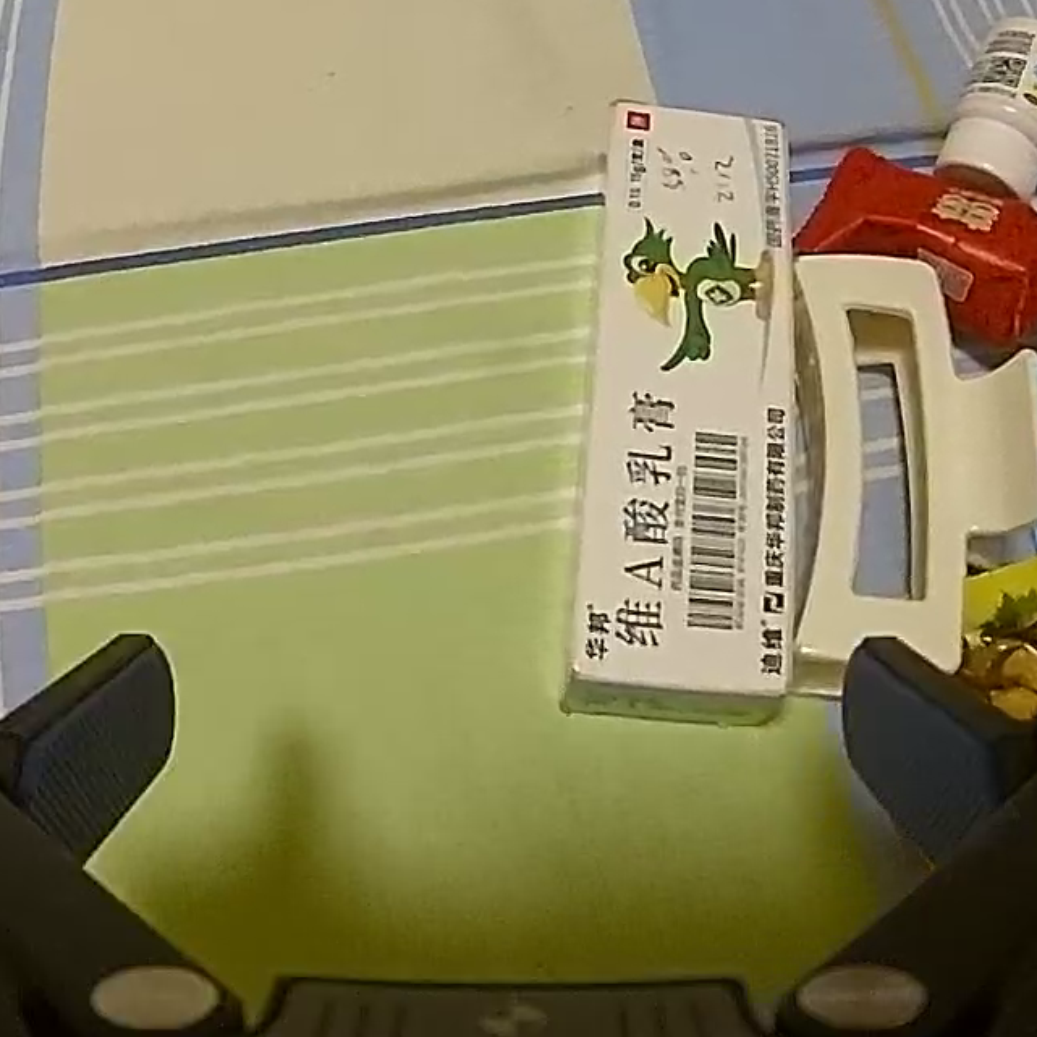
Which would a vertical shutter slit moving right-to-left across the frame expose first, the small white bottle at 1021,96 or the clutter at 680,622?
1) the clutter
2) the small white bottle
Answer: 2) the small white bottle
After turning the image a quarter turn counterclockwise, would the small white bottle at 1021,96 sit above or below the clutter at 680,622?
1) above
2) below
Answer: 1) above
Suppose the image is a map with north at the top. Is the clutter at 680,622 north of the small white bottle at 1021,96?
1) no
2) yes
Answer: 1) no
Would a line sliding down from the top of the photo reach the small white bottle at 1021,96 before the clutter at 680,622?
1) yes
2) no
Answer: 1) yes
